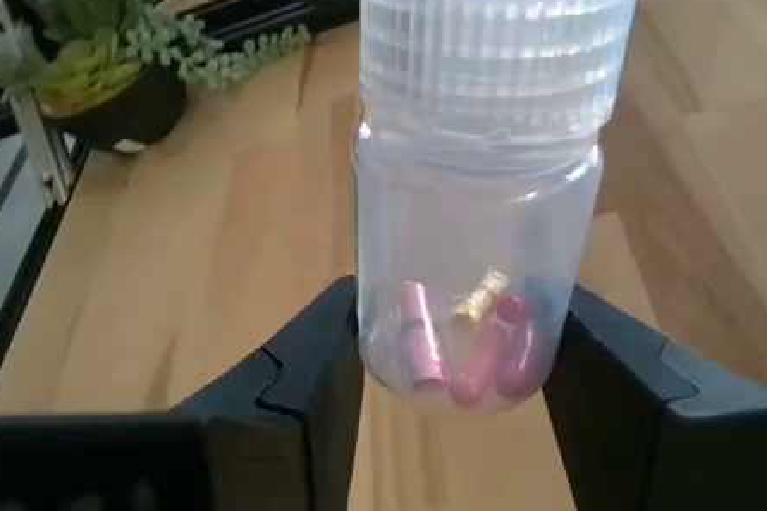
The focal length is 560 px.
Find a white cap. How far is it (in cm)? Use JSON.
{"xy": [496, 28], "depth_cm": 6.5}
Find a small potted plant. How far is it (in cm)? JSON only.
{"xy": [133, 54], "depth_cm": 37.2}
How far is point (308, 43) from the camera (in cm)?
42.6
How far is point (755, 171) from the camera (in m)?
0.246
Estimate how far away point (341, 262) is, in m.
0.293
